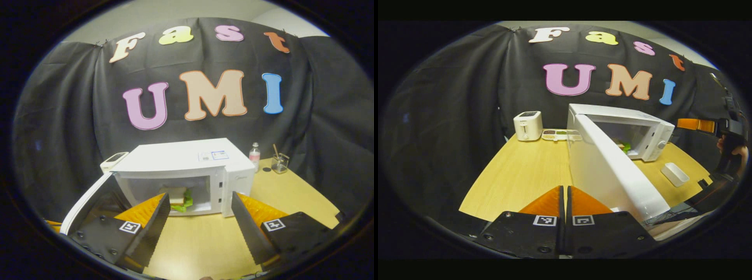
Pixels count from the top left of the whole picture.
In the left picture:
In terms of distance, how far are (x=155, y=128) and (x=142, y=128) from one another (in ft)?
0.276

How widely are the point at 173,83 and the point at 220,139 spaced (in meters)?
0.430

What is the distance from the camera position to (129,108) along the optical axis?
27.14 inches

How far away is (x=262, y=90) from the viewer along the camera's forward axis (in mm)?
590

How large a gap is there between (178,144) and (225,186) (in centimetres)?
28.5

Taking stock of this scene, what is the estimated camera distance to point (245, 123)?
66.6cm

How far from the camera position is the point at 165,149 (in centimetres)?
47.6

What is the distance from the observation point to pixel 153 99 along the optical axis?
670mm

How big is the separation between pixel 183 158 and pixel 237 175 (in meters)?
0.173

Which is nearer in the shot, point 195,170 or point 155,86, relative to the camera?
point 195,170

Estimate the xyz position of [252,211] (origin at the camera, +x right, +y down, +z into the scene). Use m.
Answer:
(0.059, 0.076, 0.088)

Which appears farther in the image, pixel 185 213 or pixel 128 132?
pixel 128 132

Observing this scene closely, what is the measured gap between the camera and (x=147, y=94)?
66.3 cm

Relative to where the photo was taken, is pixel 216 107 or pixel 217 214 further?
pixel 216 107

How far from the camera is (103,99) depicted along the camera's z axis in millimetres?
665

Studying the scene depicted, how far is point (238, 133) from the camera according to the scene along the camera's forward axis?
0.689 meters

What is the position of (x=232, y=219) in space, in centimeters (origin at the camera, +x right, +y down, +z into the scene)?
(15.6, 32.1, 33.7)
